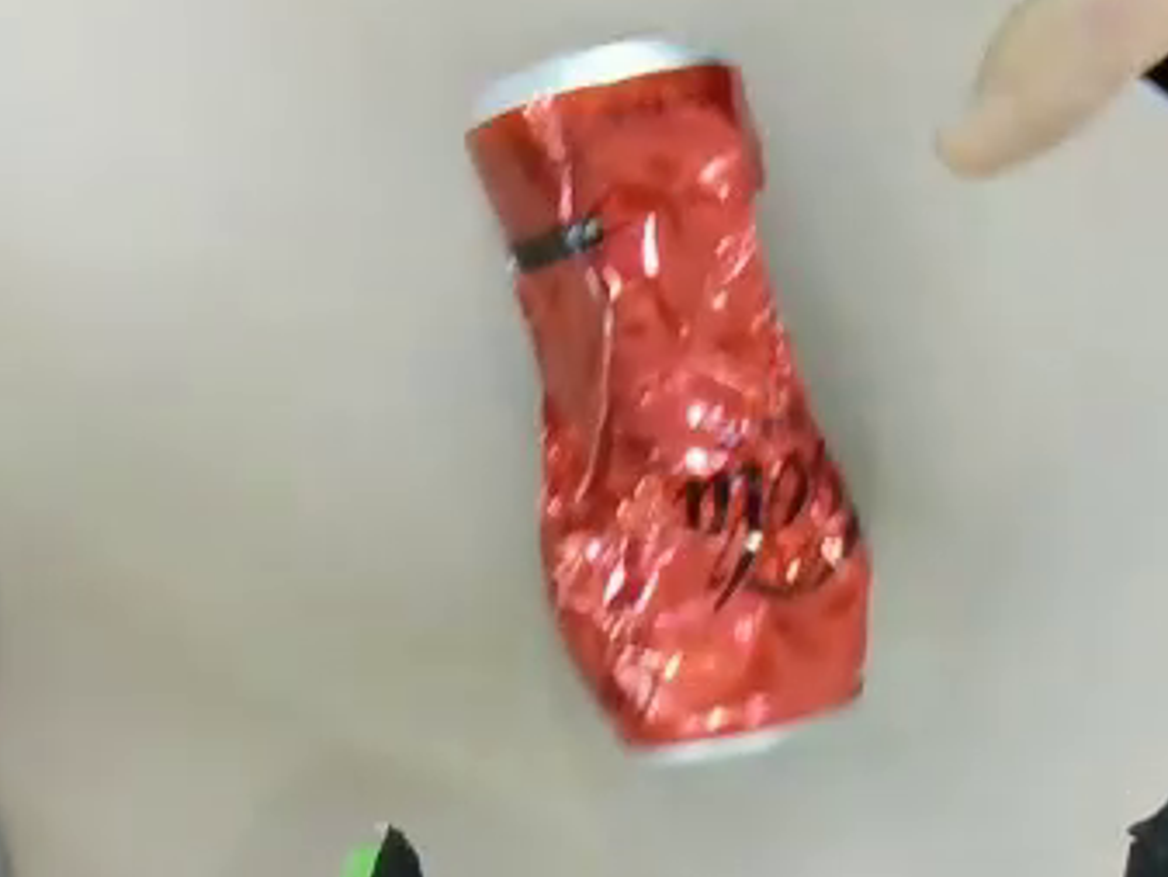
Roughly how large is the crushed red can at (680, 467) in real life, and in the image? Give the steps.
Physical size ≈ 12.3 cm
Endpoints: (571, 57), (754, 744)
Size in the image = sqrt((754 - 571)^2 + (744 - 57)^2) = 711 px
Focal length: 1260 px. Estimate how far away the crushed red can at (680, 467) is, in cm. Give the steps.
Distance = focal length * physical size / size in the image = 1260 * 12.3 / 711 = 21.8 cm
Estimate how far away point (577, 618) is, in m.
0.23
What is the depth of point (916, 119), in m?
0.25
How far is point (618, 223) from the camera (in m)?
0.21
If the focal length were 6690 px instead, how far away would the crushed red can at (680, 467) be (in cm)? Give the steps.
Distance = focal length * physical size / size in the image = 6690 * 12.3 / 711 = 115.7 cm
